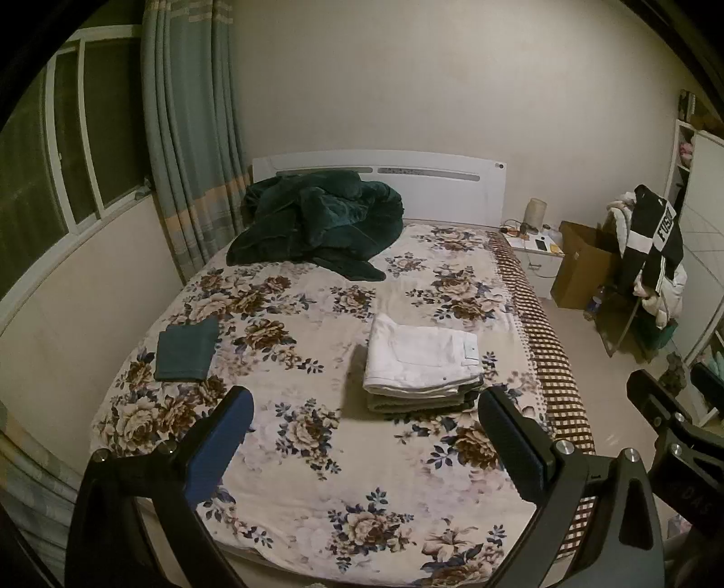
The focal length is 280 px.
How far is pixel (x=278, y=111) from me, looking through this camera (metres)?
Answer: 2.24
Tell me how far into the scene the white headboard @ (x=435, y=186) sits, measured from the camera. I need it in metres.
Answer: 2.33
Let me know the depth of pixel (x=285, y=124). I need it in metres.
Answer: 2.33
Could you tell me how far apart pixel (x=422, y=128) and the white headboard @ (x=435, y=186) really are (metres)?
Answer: 0.57
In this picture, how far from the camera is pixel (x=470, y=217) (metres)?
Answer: 2.40
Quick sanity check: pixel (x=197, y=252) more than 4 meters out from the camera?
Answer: no
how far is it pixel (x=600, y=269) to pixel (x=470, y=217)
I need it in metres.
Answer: 1.41
